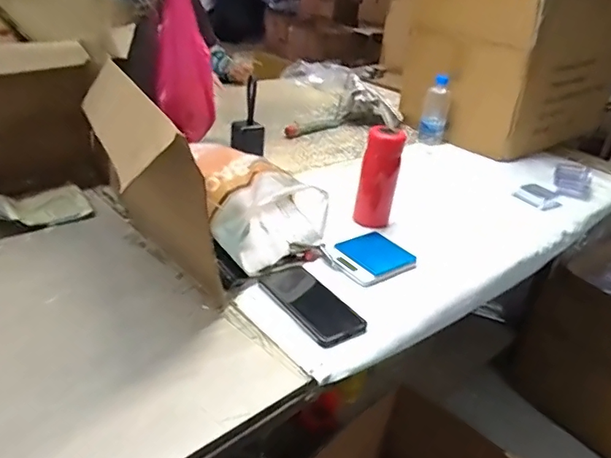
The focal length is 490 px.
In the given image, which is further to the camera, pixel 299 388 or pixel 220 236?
pixel 220 236

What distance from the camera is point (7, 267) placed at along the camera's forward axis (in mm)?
731

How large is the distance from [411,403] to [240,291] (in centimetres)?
92.2

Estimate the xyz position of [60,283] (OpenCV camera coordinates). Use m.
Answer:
(-0.346, 0.077, 0.695)

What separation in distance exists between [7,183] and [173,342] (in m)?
0.544

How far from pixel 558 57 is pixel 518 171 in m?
0.290

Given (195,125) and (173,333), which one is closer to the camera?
(173,333)

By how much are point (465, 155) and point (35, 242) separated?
1.043 m

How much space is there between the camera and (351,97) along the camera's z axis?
1.462 m

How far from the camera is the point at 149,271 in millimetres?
729

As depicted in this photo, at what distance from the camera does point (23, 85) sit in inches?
31.00

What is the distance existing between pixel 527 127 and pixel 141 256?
1.039 m

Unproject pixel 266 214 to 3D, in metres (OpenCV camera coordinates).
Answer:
(-0.064, -0.024, 0.811)

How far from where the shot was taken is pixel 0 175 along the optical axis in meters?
0.897

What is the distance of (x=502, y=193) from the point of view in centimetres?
111.1

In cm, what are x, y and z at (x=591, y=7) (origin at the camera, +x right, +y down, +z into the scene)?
(68.9, -53.4, 117.1)

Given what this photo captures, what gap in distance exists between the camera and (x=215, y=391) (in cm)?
54.4

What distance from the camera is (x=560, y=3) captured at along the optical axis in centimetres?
111.1

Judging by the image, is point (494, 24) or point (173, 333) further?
point (494, 24)

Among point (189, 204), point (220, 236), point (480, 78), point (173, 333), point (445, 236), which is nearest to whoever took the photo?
point (189, 204)

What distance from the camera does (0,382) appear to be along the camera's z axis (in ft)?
1.742

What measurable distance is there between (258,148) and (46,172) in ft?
1.312

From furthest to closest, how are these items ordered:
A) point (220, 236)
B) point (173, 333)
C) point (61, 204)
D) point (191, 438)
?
point (61, 204), point (220, 236), point (173, 333), point (191, 438)
